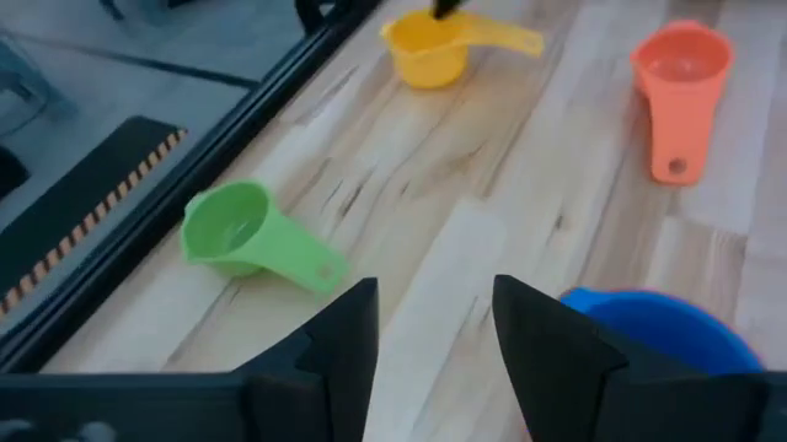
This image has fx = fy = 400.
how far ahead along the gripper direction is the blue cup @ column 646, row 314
Roughly 5.8 centimetres.

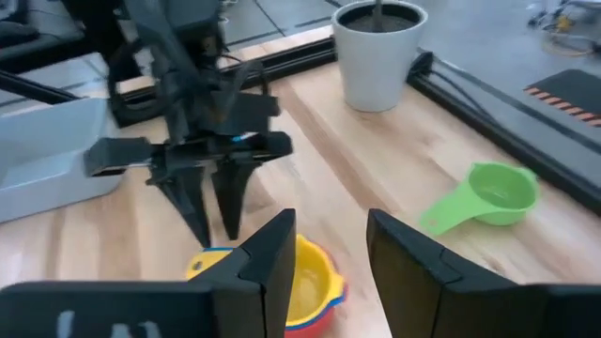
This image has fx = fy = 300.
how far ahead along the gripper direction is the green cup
Roughly 23.9 centimetres.

